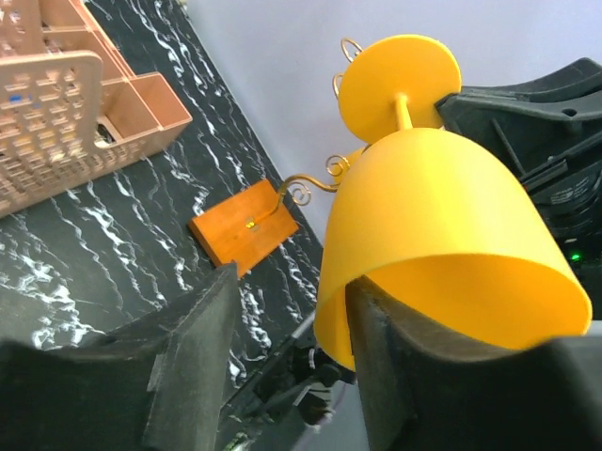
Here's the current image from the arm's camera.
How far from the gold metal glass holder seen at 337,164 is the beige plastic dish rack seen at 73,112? Just about 33.8cm.
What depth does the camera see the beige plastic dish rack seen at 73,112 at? Roughly 31.1cm from the viewpoint.
